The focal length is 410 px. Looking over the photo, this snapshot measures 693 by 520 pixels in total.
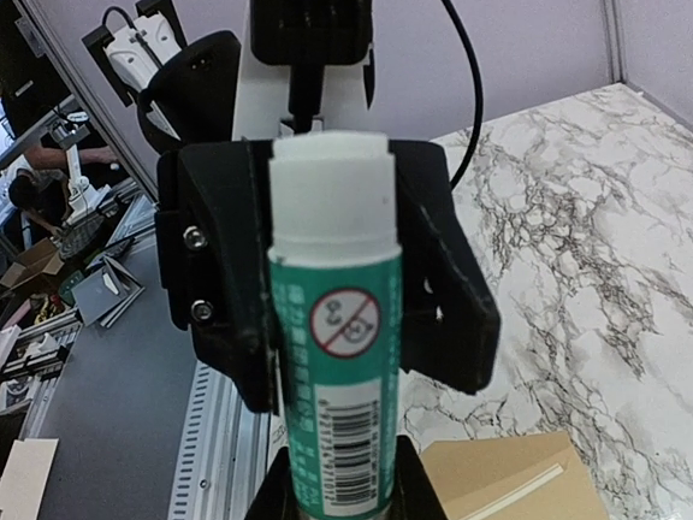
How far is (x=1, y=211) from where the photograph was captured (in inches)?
107.85

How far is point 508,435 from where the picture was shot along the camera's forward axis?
1.103 ft

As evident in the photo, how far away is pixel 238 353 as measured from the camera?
0.199 feet

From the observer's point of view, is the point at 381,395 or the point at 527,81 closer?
the point at 381,395

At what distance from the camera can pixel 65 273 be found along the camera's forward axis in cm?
221.1

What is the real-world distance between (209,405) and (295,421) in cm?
48.4

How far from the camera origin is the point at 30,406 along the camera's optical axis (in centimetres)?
62.5

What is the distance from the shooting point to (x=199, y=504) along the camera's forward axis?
38.6 centimetres

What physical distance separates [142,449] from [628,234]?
0.68 metres

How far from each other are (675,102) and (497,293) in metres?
0.53

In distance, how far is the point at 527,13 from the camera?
636 mm

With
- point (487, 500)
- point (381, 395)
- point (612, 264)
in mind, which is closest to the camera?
point (381, 395)

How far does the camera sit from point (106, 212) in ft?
4.14

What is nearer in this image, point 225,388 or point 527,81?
point 225,388

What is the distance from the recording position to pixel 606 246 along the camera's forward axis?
0.43m

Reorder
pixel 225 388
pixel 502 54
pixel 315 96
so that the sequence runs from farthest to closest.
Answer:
pixel 502 54, pixel 225 388, pixel 315 96

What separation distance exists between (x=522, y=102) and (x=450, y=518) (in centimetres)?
75.6

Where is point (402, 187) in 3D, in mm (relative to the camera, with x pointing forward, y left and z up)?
(101, -14, 18)

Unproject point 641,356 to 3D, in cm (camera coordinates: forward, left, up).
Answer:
(32.5, -28.6, -9.4)

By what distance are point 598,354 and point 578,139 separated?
0.40m

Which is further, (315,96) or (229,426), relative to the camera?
(229,426)

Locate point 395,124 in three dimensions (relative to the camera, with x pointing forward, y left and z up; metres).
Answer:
(0.771, -0.095, 0.260)

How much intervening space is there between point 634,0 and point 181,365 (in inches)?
39.12
